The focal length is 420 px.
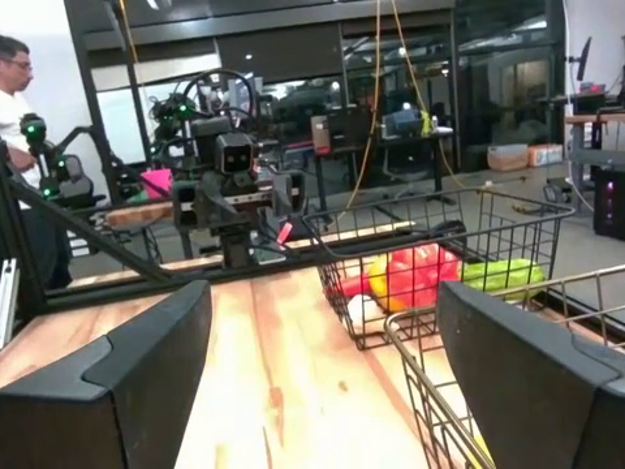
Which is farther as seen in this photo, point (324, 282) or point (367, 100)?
point (367, 100)

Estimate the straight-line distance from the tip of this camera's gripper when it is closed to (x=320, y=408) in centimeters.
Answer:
32.2

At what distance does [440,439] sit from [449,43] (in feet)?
14.634

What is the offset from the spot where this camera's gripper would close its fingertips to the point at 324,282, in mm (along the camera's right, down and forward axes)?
(11, 53, 534)

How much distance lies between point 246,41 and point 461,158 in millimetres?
2450

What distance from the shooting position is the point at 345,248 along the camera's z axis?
80.1 centimetres

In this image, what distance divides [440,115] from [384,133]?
67.3cm

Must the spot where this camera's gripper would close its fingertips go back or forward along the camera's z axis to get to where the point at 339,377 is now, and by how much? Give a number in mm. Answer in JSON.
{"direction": "forward", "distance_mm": 334}

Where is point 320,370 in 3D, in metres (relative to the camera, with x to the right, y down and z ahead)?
(0.009, 0.145, 0.458)

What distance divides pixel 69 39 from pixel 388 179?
2.964 metres

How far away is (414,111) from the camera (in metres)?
4.052

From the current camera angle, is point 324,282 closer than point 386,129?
Yes

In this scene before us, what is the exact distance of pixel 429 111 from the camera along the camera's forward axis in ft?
13.788

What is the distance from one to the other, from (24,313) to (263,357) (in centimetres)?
45.8

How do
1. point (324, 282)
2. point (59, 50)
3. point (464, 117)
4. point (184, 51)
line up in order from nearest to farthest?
point (324, 282), point (59, 50), point (184, 51), point (464, 117)

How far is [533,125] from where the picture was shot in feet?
15.118

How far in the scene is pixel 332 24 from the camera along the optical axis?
3689 millimetres

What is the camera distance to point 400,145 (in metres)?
4.238

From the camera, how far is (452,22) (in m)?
4.114

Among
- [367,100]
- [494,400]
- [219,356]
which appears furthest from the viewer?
[367,100]

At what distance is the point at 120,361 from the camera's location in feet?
0.213

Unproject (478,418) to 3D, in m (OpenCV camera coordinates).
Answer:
(0.035, 0.039, 0.092)

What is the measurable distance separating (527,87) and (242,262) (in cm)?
463.4

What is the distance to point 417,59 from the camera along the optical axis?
13.335 feet

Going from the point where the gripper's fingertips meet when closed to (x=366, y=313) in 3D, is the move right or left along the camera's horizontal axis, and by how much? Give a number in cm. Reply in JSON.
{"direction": "right", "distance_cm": 5.8}

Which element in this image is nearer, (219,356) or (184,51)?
(219,356)

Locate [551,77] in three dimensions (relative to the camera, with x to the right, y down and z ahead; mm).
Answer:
(2466, -1623, 4483)
